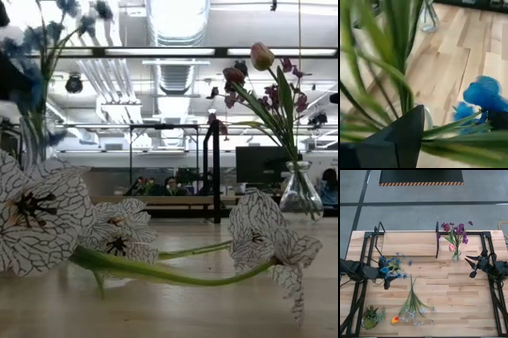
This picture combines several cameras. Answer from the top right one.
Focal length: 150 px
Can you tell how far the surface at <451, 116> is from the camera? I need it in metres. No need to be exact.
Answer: approx. 0.30 metres
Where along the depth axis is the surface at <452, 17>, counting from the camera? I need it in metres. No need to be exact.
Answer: approx. 0.56 metres
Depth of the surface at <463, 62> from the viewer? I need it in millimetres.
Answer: approx. 397 millimetres
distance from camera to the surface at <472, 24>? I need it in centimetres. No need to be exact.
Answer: approx. 52 centimetres
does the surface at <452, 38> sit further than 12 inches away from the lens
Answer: yes
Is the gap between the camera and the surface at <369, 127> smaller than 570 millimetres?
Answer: yes
